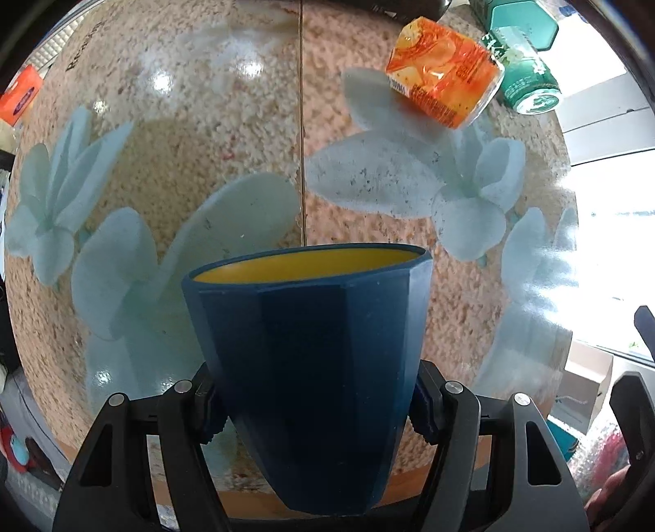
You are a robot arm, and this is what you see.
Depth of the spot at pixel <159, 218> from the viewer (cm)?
It's about 12.0 centimetres away.
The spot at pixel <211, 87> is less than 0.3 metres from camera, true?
yep
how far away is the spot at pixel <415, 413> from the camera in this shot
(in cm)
Its depth is about 7.7 centimetres.
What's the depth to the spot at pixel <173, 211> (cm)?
12.1 centimetres from the camera.
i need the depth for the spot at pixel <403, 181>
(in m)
The spot at pixel <403, 181> sits about 0.139 metres away.
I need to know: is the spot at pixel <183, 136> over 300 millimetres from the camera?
nope
